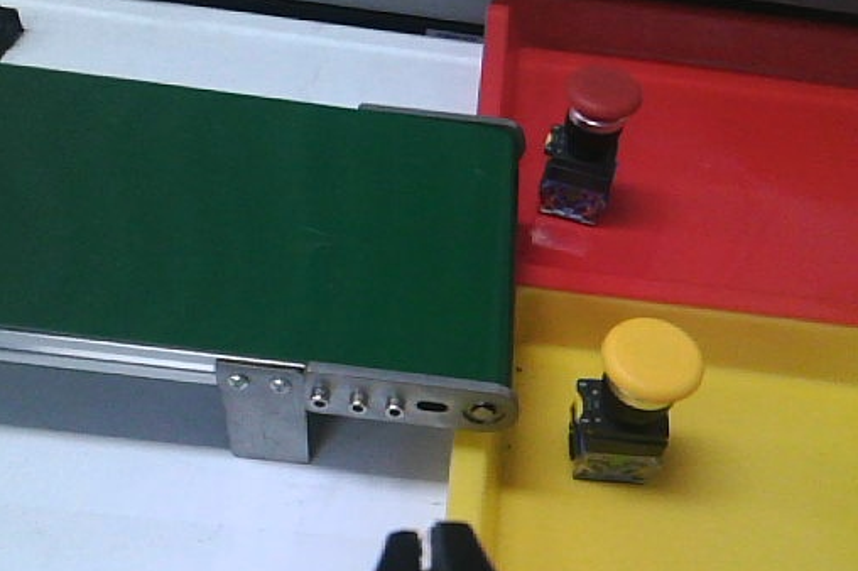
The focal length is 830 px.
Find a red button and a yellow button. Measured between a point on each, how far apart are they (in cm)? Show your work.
Red button: at (605, 93), depth ≈ 40.3 cm
Yellow button: at (654, 367), depth ≈ 30.8 cm
Difference across the image ≈ 13.2 cm
Depth difference = 40.3 − 30.8 = 9.5 cm
Straight-line distance = √(difference across the image² + depth difference²) = √(13.2² + 9.5²) = 16.3 cm
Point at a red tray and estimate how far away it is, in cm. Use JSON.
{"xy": [792, 178], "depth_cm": 49.2}
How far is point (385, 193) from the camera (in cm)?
36.3
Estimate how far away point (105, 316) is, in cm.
31.3
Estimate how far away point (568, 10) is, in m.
0.530
